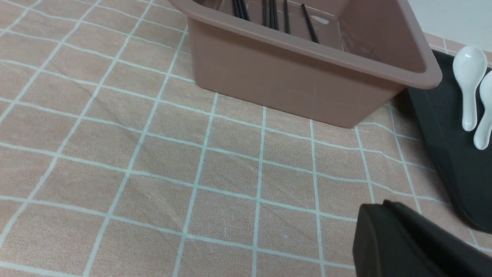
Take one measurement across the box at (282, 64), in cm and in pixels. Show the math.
Physical size ≈ 19.8 cm
Opposite edges: (193, 64), (437, 64)
Size in pixels = 437 - 193 = 244 px
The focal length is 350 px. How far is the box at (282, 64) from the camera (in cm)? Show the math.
Distance = focal length · physical size / size in pixels = 350 · 19.8 / 244 = 28.4 cm
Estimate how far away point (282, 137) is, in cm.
29.4
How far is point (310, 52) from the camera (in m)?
0.241
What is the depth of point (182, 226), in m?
0.213
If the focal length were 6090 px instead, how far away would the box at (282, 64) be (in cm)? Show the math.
Distance = focal length · physical size / size in pixels = 6090 · 19.8 / 244 = 494.2 cm
